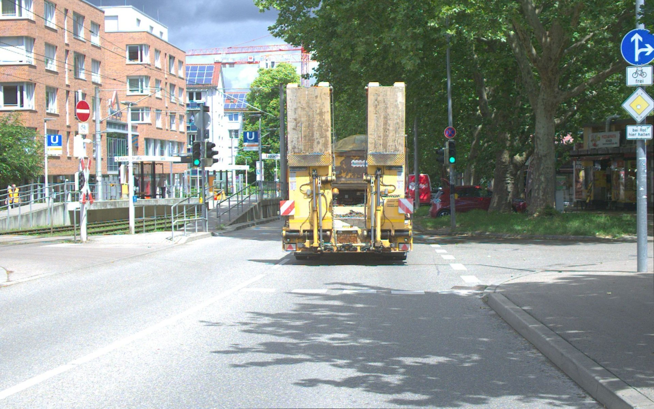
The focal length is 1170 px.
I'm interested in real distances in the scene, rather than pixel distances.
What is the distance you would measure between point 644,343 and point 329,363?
2.80m

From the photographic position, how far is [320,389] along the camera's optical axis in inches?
352

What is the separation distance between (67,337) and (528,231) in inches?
1024

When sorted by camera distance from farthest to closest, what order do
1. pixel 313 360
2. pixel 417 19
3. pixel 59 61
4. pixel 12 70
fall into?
1. pixel 59 61
2. pixel 12 70
3. pixel 417 19
4. pixel 313 360

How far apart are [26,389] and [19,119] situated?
195 ft

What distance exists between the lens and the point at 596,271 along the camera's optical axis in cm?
2057

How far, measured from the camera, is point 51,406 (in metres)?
8.17

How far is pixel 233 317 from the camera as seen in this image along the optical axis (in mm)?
13932

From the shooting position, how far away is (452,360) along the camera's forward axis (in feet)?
34.2

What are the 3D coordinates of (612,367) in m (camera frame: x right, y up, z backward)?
(2.24, -1.29, -9.09)

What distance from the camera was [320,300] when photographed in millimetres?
16159

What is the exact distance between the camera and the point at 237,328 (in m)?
12.7

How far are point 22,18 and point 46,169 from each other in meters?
11.6

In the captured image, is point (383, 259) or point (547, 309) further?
point (383, 259)

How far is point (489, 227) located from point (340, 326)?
84.5ft

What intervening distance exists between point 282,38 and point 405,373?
950 inches

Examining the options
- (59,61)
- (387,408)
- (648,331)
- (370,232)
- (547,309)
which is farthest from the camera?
(59,61)

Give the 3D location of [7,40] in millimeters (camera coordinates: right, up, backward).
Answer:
(-19459, 9704, -71536)

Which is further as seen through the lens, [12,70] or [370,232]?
[12,70]

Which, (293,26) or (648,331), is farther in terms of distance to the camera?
(293,26)

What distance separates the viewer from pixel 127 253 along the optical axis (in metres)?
26.8

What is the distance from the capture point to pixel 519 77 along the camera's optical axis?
4351cm

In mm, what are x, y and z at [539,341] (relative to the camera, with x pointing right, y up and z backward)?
(2095, -1366, -11412)
